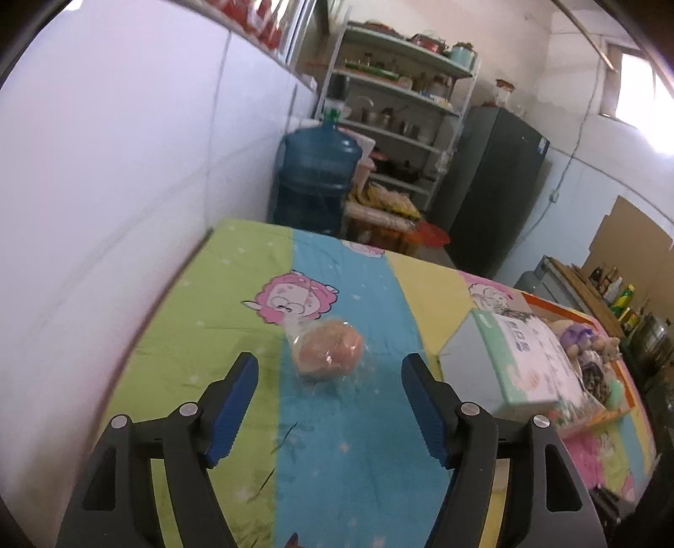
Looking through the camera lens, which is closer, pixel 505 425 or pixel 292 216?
pixel 505 425

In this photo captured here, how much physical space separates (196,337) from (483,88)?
2.631 m

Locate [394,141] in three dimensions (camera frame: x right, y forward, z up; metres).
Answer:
(0.520, 1.877, 1.219)

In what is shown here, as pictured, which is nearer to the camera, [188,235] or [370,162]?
[188,235]

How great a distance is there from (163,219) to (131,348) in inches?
4.86

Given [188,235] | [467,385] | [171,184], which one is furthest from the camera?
[188,235]

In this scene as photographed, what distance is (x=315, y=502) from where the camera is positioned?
116 mm

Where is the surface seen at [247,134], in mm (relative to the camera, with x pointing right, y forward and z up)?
(-151, 385, 272)

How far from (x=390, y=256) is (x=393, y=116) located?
1.977 meters

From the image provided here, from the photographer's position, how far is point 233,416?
77 millimetres

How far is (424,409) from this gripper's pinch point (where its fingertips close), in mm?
60

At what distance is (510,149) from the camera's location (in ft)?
4.531

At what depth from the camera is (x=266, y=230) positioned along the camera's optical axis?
0.335 metres

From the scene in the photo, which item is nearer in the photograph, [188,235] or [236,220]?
[188,235]

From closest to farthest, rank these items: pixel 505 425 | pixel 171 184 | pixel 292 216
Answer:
pixel 505 425, pixel 171 184, pixel 292 216

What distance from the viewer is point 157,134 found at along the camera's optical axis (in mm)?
150

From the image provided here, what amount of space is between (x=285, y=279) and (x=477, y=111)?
2.242m

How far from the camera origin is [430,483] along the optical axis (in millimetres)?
134

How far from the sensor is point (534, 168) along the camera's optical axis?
142.3 centimetres

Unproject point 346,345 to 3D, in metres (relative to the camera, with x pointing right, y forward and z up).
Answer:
(0.009, 0.170, -0.038)

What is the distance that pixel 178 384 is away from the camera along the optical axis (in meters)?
0.152

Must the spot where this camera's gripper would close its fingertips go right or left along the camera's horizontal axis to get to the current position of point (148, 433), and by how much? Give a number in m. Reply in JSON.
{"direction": "left", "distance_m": 0.059}

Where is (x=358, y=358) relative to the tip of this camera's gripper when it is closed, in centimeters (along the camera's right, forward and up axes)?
(1.8, 4.3, -1.3)

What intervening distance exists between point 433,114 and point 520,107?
1012 mm

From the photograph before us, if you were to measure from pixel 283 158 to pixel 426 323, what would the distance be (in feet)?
2.463

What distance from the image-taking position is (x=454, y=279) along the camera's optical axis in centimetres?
36.1

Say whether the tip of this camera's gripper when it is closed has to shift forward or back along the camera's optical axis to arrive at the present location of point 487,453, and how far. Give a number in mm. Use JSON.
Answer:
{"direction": "back", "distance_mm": 81}
